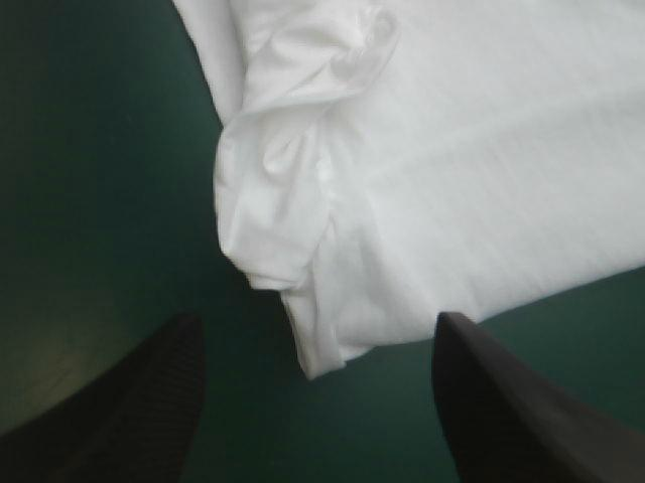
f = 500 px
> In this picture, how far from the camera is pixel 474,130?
25.6 cm
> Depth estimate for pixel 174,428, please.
9.9 cm
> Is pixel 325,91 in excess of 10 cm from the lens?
yes
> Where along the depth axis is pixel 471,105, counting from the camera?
25.8 cm
